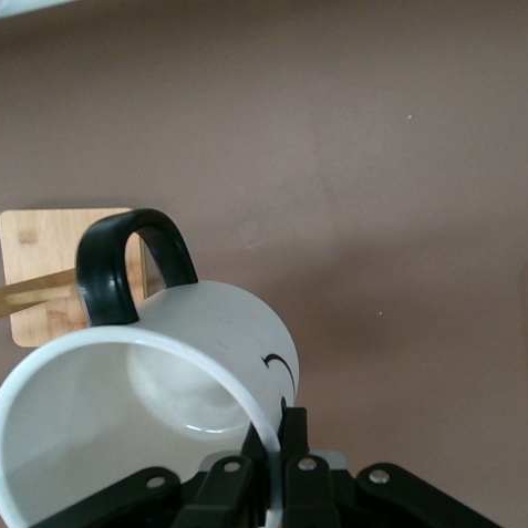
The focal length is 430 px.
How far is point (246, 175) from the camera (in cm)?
47.5
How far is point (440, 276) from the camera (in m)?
0.488
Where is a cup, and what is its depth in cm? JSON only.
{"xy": [163, 384], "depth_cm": 20.8}
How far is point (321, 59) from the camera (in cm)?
45.6
